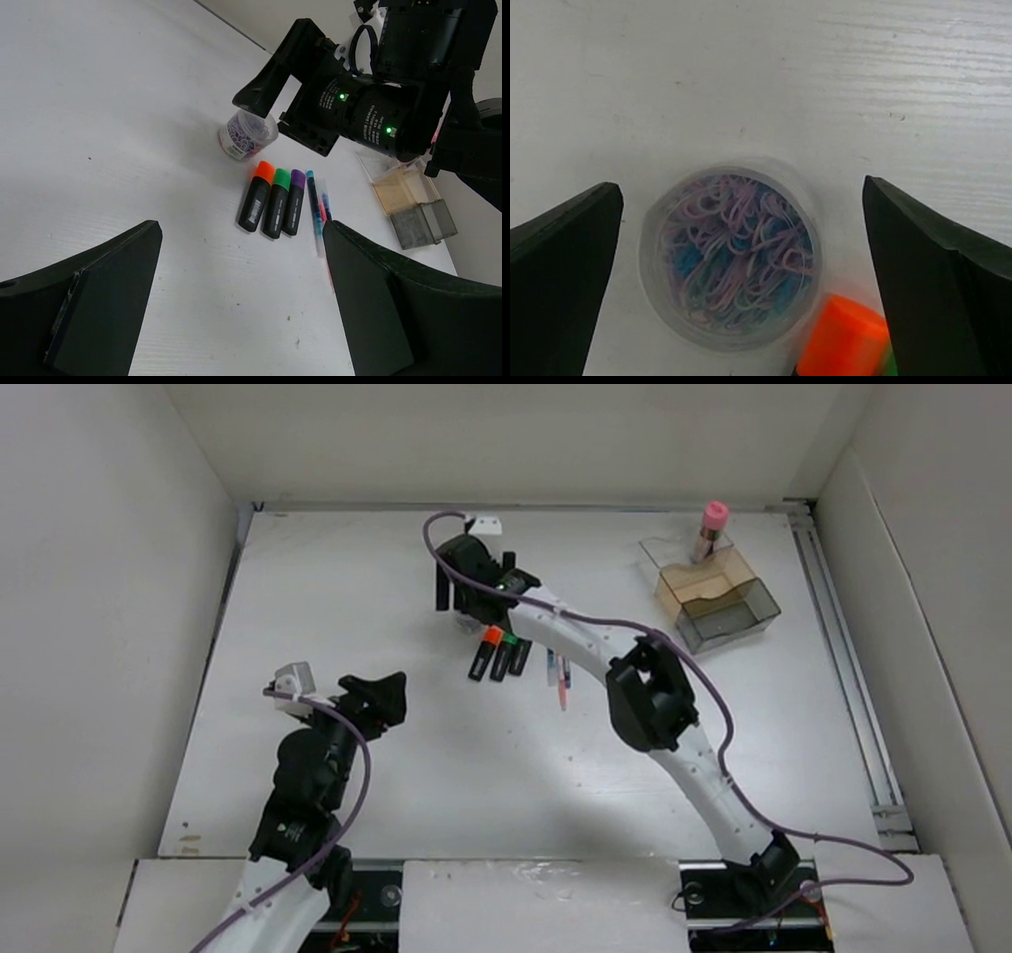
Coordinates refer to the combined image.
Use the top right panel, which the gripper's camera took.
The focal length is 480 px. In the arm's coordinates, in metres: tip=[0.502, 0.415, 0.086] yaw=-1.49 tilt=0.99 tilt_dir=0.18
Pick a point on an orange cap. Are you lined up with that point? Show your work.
Orange cap: pixel (846, 347)
Where the gripper would land, going straight down: (741, 190)
Error right in the image ~ 0.032 m
Error up in the image ~ -0.058 m
Image right, in the arm's axes = (cos(yaw), sin(yaw)) = (cos(-1.49), sin(-1.49)) = (0.081, -0.997)
Image up, in the arm's axes = (-sin(yaw), cos(yaw)) = (0.997, 0.081)
Move = error right * image right + error up * image up = 0.032 * (0.081, -0.997) + (-0.058) * (0.997, 0.081) = (-0.055, -0.037) m
Target = tip + move = (0.502, 0.415) + (-0.055, -0.037) = (0.447, 0.378) m
Distance to move = sqrt((-0.055)**2 + (-0.037)**2) = 0.066 m
Lined up (within 0.02 m)? 0.066 >= 0.02, so no
